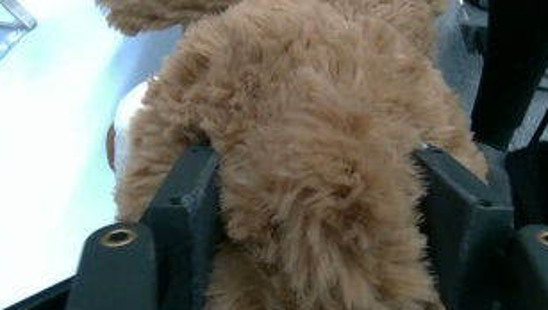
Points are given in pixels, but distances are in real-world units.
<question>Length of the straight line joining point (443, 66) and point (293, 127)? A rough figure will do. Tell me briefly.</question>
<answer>Straight-line distance, point (443, 66) to point (293, 127): 138 centimetres.</answer>
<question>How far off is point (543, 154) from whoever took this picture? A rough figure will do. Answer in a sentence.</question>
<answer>Point (543, 154) lies at roughly 34 centimetres from the camera.</answer>
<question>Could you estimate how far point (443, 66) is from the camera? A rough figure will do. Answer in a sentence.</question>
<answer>In this image, the depth of point (443, 66) is roughly 131 centimetres.</answer>
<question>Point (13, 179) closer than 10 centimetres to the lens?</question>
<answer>no</answer>
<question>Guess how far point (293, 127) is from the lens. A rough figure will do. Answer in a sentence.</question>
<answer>The z-distance from the camera to point (293, 127) is 9 centimetres.</answer>
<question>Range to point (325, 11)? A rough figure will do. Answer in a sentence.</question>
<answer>From the lens, point (325, 11) is about 12 centimetres away.</answer>
